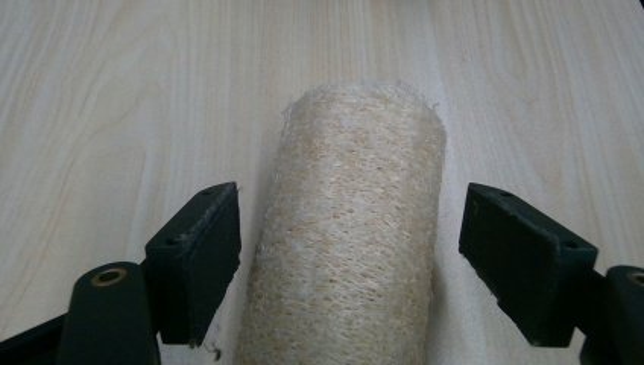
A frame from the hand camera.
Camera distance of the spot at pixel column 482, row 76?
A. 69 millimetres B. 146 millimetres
B
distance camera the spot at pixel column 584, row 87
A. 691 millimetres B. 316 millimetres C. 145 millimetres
C
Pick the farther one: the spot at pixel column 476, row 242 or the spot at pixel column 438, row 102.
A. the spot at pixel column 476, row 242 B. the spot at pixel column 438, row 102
B
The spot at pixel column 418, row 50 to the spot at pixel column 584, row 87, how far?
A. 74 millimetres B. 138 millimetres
A
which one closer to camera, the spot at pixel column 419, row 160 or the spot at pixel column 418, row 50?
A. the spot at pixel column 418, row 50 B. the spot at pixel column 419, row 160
B
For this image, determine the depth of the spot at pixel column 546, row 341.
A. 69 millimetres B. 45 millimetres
A
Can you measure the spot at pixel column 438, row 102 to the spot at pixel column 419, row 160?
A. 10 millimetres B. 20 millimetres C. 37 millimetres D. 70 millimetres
D
